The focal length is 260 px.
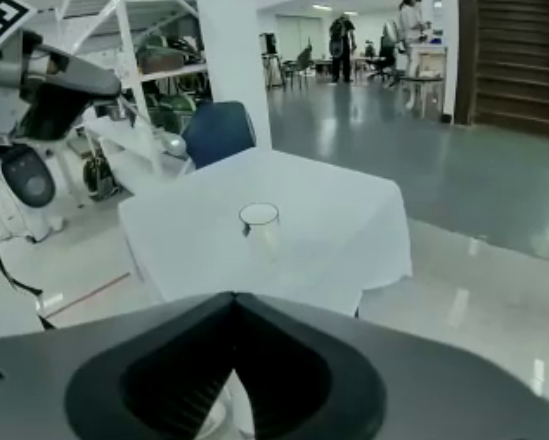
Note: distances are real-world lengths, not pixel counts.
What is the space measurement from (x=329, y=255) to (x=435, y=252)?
0.775m

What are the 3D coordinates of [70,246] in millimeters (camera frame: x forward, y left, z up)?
(1646, 1514, -261)

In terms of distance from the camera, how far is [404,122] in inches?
98.22

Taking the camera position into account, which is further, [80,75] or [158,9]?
[158,9]

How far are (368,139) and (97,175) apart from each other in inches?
101.42

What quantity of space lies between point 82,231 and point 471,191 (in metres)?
2.754

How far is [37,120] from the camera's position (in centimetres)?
21.8

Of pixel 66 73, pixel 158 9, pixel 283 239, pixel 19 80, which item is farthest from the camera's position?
pixel 158 9

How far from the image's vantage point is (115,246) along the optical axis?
1644mm

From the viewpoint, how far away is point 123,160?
216.0cm

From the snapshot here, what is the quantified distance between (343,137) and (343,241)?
203.2 cm

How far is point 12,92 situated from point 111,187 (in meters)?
2.519

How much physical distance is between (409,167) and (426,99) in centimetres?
130.3

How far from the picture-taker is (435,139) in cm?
203.9

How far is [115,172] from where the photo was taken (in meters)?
2.165

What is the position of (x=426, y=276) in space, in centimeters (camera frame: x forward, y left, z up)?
(97.1, -58.9, -23.1)

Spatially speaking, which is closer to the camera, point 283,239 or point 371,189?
point 283,239

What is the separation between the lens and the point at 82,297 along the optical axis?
4.177 feet

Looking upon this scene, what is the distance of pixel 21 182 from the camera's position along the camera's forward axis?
1.398 m

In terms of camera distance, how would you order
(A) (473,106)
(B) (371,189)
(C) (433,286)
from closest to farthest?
(B) (371,189)
(C) (433,286)
(A) (473,106)

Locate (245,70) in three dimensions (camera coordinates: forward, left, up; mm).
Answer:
(1302, 153, 835)

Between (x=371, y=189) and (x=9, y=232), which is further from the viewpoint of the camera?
(x=9, y=232)

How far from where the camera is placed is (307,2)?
576.9cm
